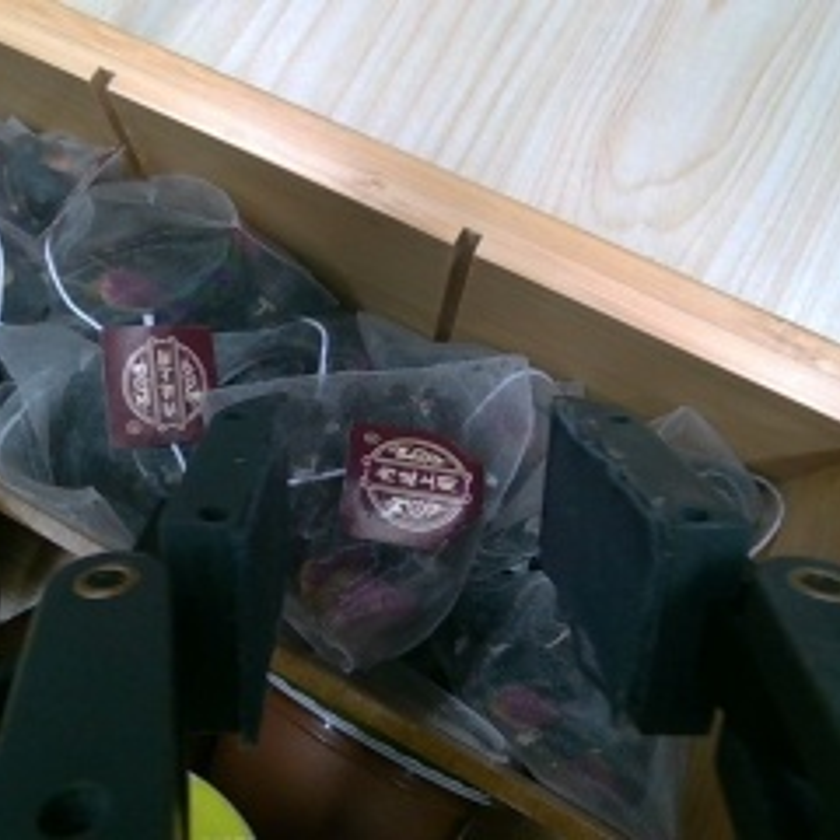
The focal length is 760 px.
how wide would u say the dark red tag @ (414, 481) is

2.0 cm

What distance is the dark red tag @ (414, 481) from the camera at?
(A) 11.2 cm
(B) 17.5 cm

(A) 11.2 cm

